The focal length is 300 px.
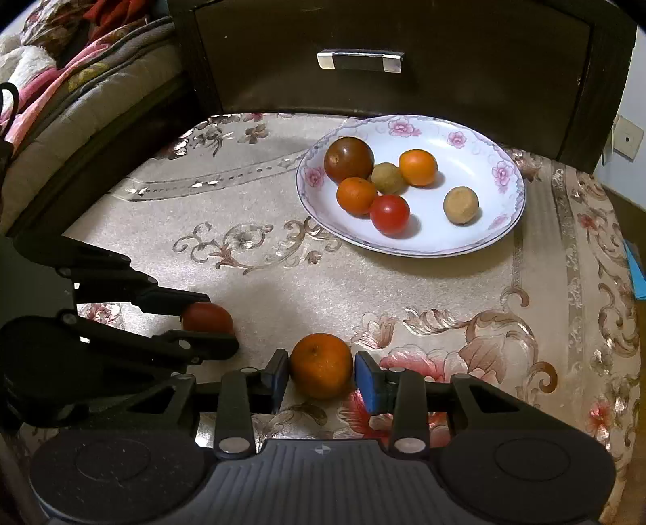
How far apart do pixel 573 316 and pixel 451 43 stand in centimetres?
26.0

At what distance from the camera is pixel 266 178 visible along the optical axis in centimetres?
28.3

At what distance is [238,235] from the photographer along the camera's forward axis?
246 mm

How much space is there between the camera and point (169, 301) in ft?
0.569

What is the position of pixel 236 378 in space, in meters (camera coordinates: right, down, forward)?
(-0.028, 0.029, 0.087)

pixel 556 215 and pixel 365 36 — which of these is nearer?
pixel 556 215

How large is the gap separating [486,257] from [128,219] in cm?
35.7

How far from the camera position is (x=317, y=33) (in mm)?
239

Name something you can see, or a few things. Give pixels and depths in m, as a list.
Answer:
- orange fruit [321,364]: 0.132 m

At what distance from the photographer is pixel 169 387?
0.076 meters

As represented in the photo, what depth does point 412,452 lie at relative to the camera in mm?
54

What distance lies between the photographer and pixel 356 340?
0.591ft

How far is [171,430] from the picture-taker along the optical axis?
0.056 m

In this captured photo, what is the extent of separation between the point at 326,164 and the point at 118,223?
248mm

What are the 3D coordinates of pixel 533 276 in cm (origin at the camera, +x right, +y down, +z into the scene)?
(15.2, -0.6, 17.9)

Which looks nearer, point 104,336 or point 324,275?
point 104,336

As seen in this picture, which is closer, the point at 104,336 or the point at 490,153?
the point at 104,336

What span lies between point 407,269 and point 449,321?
0.156 feet
